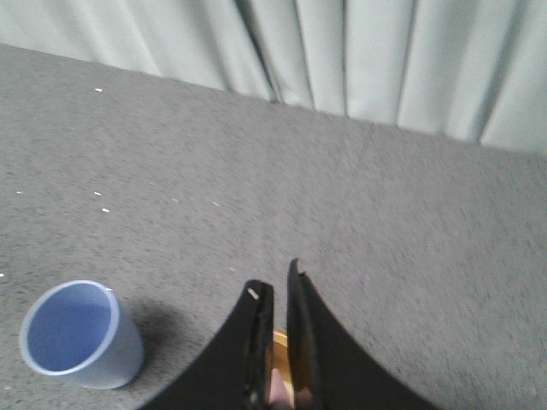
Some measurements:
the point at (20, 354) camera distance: 443 mm
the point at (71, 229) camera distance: 534 mm
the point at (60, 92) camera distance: 700 mm
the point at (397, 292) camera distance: 449 mm
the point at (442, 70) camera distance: 495 mm
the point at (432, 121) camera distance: 562 mm
